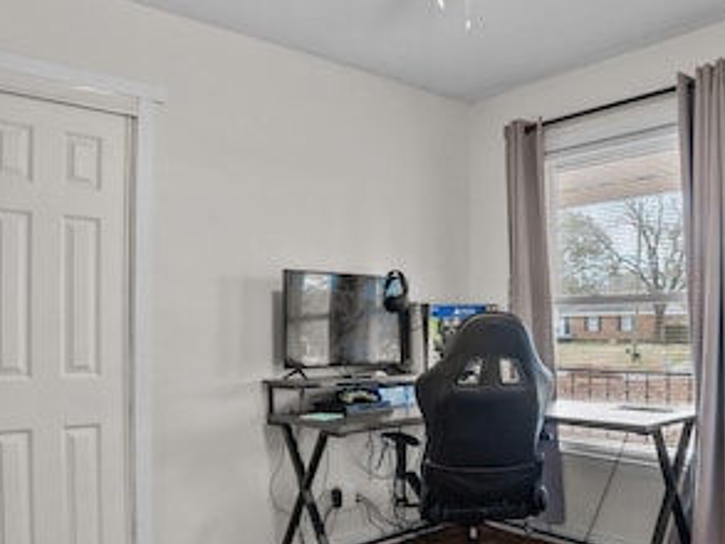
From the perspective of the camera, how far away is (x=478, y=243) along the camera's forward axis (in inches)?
162

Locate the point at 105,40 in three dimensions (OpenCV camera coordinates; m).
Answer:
(-1.01, -0.90, 2.86)

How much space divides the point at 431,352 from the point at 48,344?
1.91 meters

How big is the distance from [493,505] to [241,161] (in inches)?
72.7

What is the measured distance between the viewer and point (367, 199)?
12.1 ft

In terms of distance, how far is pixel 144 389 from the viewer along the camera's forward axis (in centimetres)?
283

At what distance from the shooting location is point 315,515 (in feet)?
9.46

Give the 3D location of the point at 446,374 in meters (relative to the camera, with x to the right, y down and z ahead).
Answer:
(0.33, 0.40, 2.71)

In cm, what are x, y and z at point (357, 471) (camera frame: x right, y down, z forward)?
(-2, 102, 354)

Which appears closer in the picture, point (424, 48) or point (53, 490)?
point (53, 490)

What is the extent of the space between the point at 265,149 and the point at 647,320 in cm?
202

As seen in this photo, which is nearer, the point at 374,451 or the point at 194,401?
the point at 194,401

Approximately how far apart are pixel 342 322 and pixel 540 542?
1.58 m

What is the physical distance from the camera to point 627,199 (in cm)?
354

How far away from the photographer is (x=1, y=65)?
259cm

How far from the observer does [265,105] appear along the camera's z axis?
332 centimetres

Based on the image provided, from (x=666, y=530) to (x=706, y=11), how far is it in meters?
2.22

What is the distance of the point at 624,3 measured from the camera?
2930mm

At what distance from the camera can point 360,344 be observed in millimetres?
3434

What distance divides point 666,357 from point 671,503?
2.59ft
